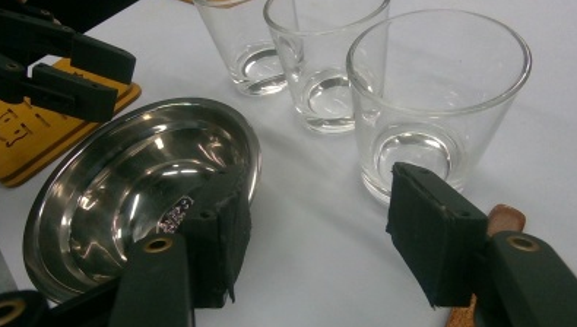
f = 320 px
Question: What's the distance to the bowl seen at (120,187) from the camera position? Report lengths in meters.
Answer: 0.217 m.

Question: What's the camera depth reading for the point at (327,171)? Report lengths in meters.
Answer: 0.213 m.

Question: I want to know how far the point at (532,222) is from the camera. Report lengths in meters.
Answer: 0.167 m.

